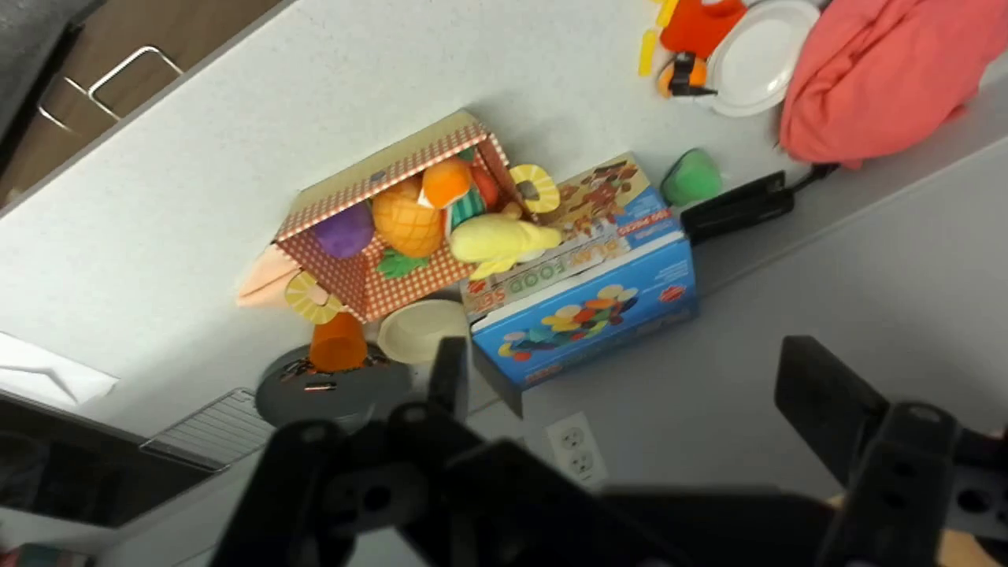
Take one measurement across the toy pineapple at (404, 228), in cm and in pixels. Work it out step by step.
Real size ≈ 6.4 cm
Edges: (393, 249), (418, 203)
Size in the image = √((418 - 393)² + (249 - 203)²) = 52 px
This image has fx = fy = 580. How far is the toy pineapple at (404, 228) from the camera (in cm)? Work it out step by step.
Depth = focal length · real size / size in the image = 580 · 6.4 / 52 = 71.4 cm
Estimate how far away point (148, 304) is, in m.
0.78
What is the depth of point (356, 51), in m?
0.59
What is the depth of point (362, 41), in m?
0.58
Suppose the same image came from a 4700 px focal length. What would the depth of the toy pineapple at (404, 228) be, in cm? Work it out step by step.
Depth = focal length · real size / size in the image = 4700 · 6.4 / 52 = 578.5 cm
